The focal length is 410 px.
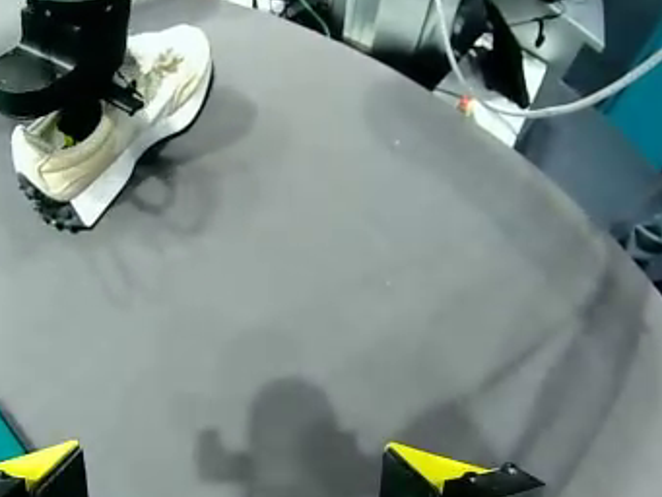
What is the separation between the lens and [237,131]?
0.44 meters

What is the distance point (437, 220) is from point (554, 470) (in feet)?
0.94

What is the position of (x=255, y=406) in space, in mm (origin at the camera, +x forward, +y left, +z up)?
(314, 60, -129)

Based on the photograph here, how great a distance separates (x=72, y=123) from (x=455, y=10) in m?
0.80

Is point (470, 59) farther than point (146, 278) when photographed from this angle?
Yes

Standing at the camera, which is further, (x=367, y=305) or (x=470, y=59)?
(x=470, y=59)

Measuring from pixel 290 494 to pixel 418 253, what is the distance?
0.25m

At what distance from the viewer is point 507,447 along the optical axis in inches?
13.06

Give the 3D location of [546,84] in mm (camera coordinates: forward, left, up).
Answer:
(1029, -653, 494)

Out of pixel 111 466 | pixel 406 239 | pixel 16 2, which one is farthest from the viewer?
pixel 16 2

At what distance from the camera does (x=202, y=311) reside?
0.34 meters

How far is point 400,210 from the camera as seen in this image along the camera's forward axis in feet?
1.39

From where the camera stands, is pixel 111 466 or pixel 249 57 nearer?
pixel 111 466

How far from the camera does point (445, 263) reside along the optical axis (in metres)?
0.40

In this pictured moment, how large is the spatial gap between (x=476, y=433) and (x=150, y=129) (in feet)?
1.44

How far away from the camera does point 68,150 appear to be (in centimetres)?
30.2

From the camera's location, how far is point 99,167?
0.34m

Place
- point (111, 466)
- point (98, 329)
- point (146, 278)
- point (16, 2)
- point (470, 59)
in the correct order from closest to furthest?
point (111, 466)
point (98, 329)
point (146, 278)
point (16, 2)
point (470, 59)

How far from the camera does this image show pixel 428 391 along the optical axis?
344 millimetres

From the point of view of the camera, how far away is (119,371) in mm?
305

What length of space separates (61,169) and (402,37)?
792mm

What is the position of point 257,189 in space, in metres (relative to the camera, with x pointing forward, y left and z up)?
(0.407, 0.073, 0.060)

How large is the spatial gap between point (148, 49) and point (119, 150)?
0.11 m
